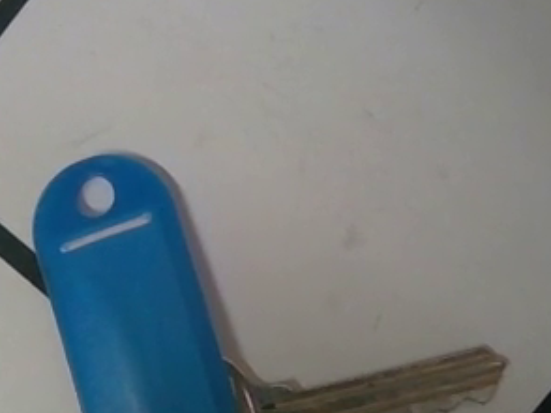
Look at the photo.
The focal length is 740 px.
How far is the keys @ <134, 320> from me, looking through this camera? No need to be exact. ~10 cm.
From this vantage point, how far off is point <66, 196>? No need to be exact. ~10 cm.
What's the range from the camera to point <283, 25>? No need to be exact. ~11 cm.
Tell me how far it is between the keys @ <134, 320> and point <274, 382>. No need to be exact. ~2 cm.
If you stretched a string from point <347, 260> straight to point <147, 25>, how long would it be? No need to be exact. ~5 cm.
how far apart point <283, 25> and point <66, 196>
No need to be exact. ~4 cm.
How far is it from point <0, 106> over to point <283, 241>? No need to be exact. ~5 cm.
